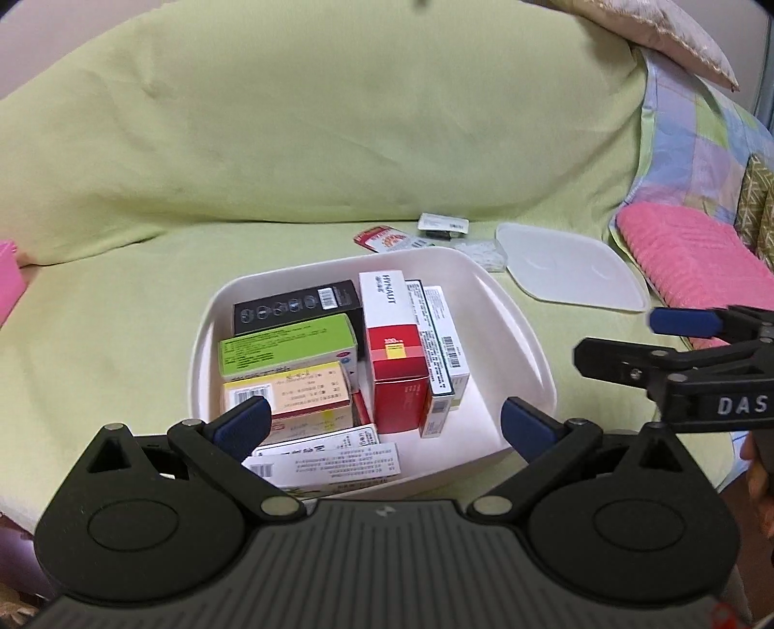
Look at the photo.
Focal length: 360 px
Prompt: The red-and-white box at (x=396, y=354) — how long is it? (in mm) Leave out the unit.
Response: 156

Prompt: How much jaw opening does the red-and-white box at (x=396, y=354) require? (in mm) Leave out the unit.
Response: 45

Prompt: So how far away from us is the white bin in this picture? (in mm) Leave out the unit.
Response: 326

Prompt: Which is further into the scene, the green box at (x=318, y=341) or the pink towel at (x=694, y=258)?
Response: pink towel

